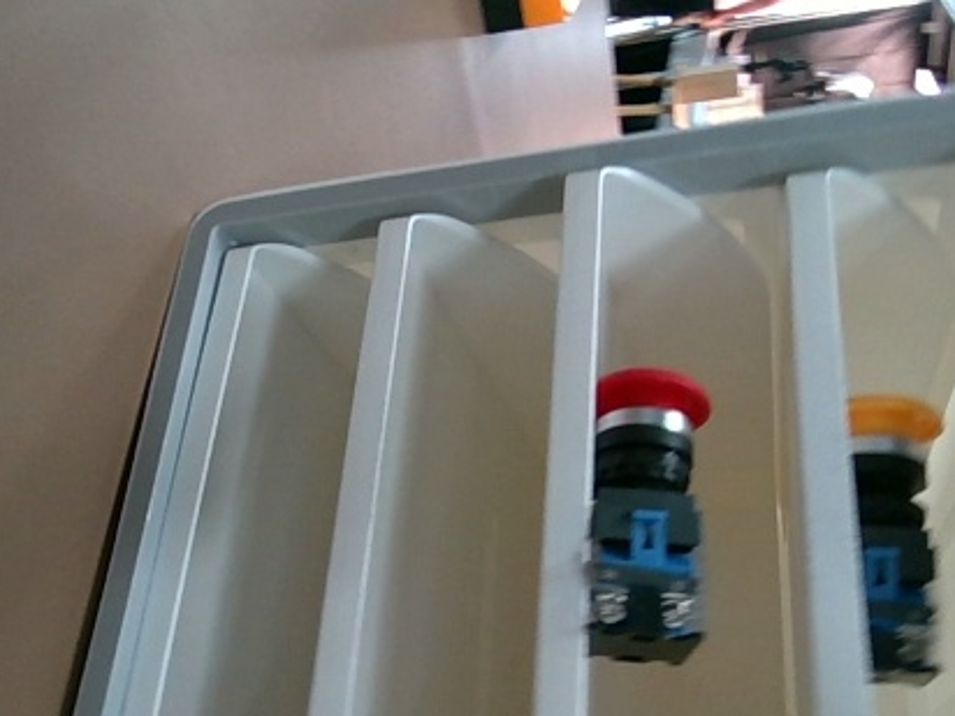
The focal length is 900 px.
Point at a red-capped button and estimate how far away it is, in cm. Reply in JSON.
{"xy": [643, 388], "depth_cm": 25.2}
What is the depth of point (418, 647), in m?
0.287
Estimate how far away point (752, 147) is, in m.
0.274
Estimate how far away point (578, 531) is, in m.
0.237
